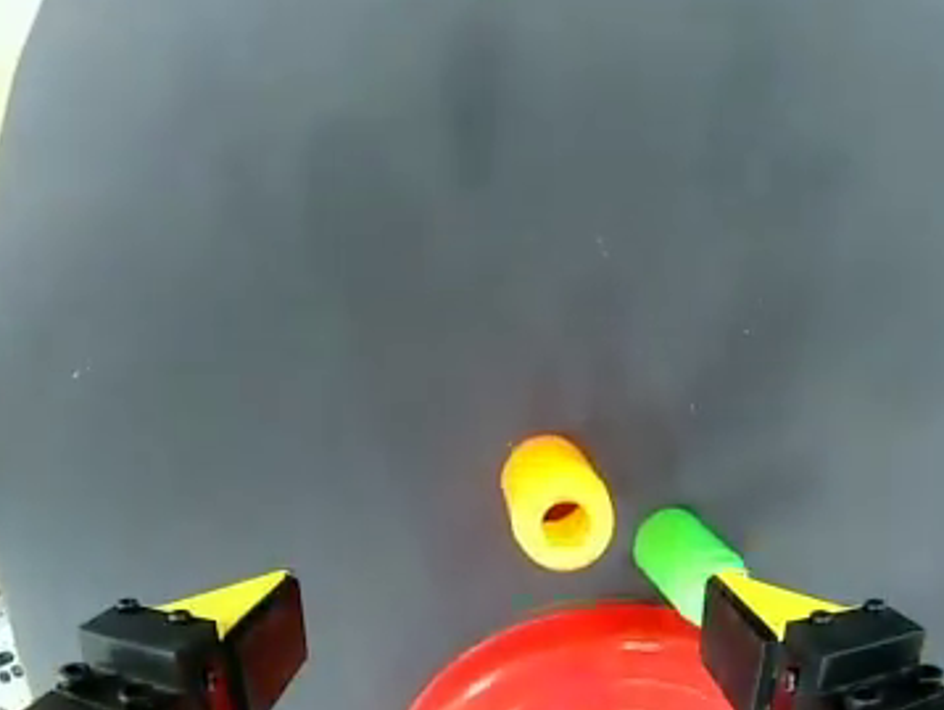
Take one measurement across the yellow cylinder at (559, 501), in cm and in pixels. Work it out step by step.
Actual span ≈ 2.7 cm
Endpoints: (510, 514), (607, 490)
Span in the image = √((607 - 510)² + (514 - 490)²) = 100 px
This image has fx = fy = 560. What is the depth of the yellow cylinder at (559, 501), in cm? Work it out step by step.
Distance = focal length · actual span / span in the image = 560 · 2.7 / 100 = 15.1 cm
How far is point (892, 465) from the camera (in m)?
0.21
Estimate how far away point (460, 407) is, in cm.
19.5
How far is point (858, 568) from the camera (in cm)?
20.8
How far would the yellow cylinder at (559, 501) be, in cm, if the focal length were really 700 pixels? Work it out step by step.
Distance = focal length · actual span / span in the image = 700 · 2.7 / 100 = 18.9 cm
